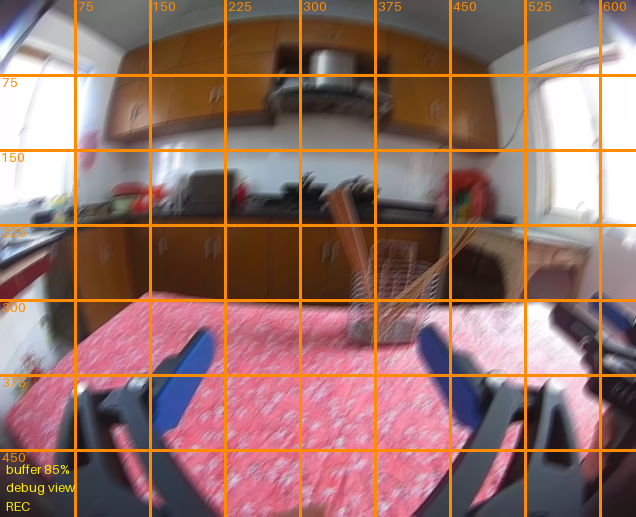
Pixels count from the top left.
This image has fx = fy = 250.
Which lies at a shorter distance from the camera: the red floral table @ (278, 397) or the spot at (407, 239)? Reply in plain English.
Looks like the red floral table @ (278, 397).
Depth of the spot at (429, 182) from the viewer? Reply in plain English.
The depth is 1.99 m.
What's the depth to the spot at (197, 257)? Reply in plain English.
About 1.48 m from the camera.
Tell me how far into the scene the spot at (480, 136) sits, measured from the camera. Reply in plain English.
Maybe 1.55 m.
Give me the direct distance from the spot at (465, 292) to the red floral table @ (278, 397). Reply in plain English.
Close to 1.30 m.
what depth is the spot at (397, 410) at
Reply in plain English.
It's about 0.25 m away.
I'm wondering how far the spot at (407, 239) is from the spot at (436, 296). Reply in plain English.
About 0.46 m.
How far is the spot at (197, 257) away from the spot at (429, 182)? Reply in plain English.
Best guess: 2.00 m.
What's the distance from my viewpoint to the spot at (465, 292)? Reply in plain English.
That's 1.21 m.
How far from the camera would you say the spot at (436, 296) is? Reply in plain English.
Its depth is about 1.55 m.
